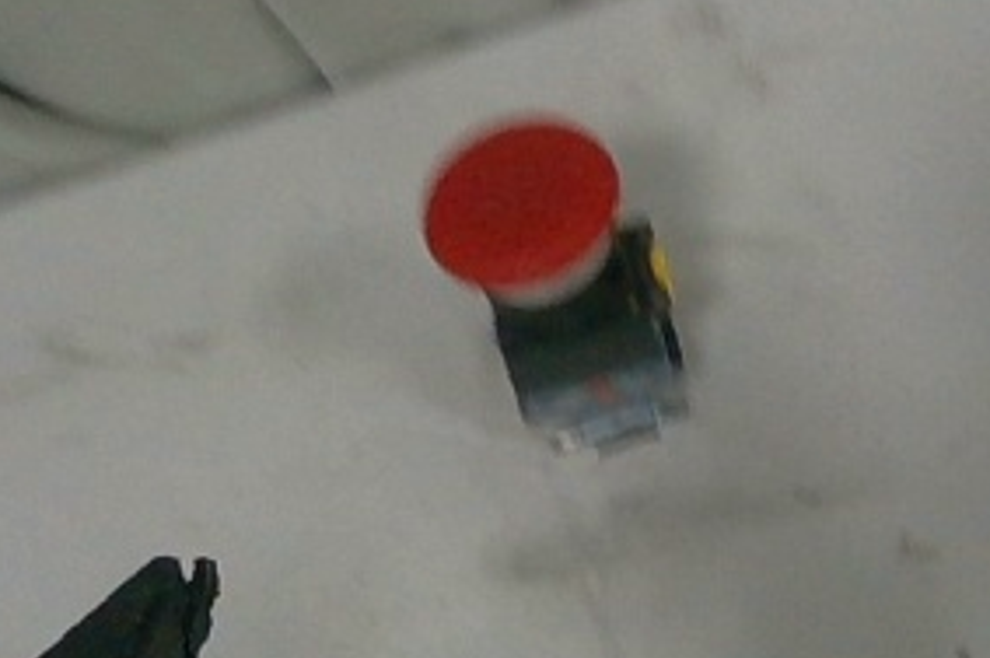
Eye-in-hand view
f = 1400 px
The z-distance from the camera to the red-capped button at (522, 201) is 26.2 centimeters.
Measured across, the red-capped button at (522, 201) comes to 3.6 centimeters.
